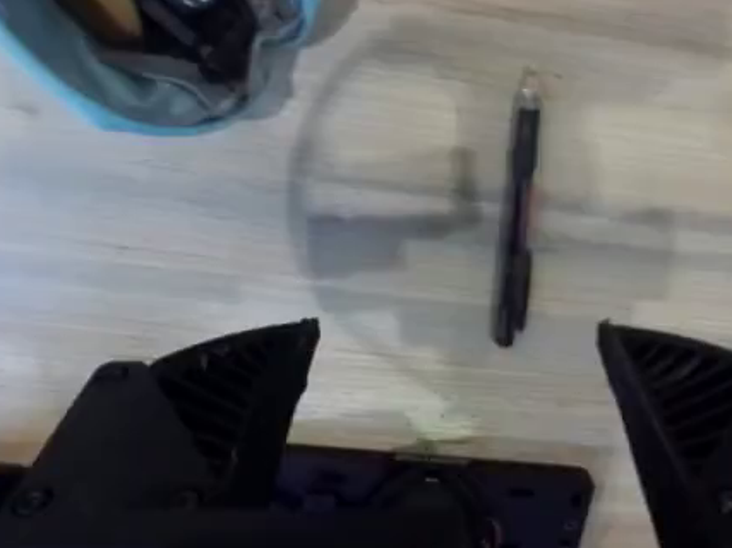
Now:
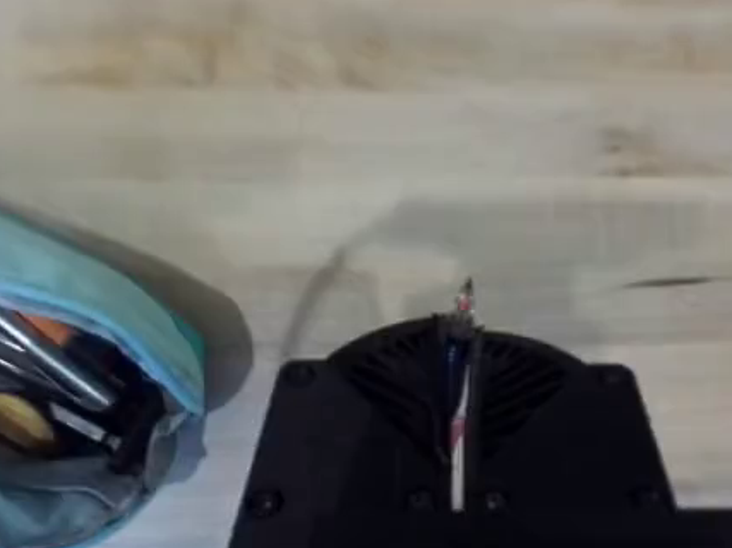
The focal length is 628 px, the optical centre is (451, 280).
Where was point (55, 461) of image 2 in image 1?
[145, 55]
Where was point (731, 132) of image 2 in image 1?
out of view
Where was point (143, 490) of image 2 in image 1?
[242, 97]
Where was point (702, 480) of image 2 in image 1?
out of view
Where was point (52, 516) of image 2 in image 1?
[150, 97]
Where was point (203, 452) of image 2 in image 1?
[290, 92]
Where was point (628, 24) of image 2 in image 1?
out of view
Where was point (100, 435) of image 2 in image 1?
[191, 40]
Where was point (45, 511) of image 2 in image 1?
[142, 91]
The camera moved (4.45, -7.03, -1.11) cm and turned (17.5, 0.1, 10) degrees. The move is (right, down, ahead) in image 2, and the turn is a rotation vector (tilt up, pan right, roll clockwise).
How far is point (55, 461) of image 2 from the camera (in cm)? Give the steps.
Match in image 1: (145, 55)
Lens distortion: small
Corrected for the turn = (145, 55) rotated by (-17.5, -0.1, -10) degrees = (141, 308)
Disparity in y = 308 - 461 = -153 px
Pixels from centre = 308 - 280 = 28 px
Depth = (focal length · move down - pixels from centre · move ahead) / disparity = (628 · (-7.03) - 28 · (-1.11)) / (-153) = (-4414.84 - (-31.08)) / (-153) = -4383.76 / (-153) = 28.7 cm
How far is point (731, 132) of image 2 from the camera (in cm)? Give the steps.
Match in image 1: out of view, so can't triangulate
Depth by eye ≈ 35.6 cm
